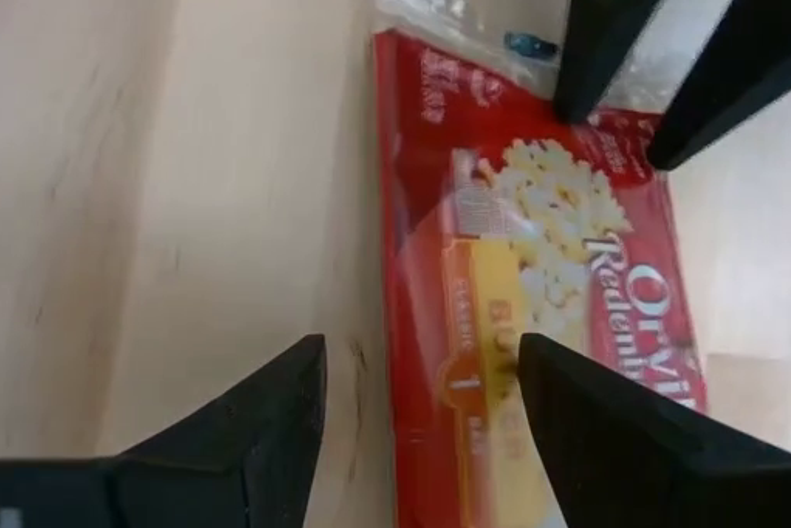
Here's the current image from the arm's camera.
Prompt: Where do I need to move, side to side and up and down, to be pointing at the popcorn bag at x=528, y=234? Answer in a sentence.
Response: You point straight at the popcorn bag at x=528, y=234 after moving 2.5 cm to the right and 2.0 cm up.

Prompt: How far must I push the gripper forward so the fingertips line up with the popcorn bag at x=528, y=234? Answer in a sentence.
Response: Along where the gripper points, the separation between its tips and the popcorn bag at x=528, y=234 is 2.2 cm.

